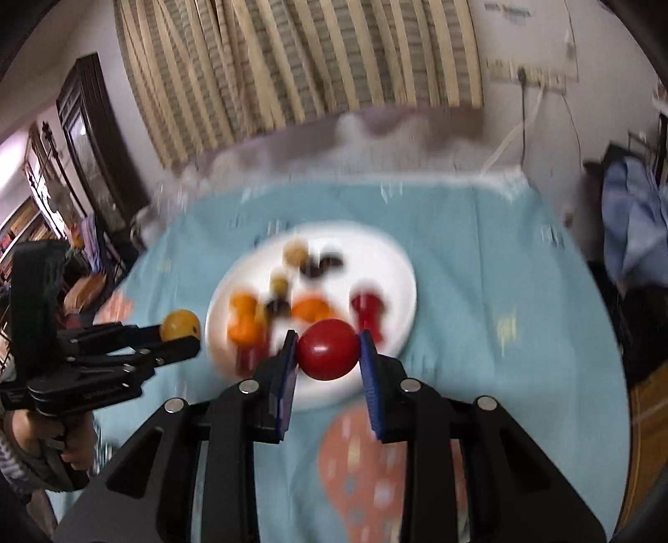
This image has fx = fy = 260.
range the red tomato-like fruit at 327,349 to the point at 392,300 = 0.178 m
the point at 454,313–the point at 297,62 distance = 0.833 m
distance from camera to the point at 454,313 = 0.246 m
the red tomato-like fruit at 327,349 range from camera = 0.109 m
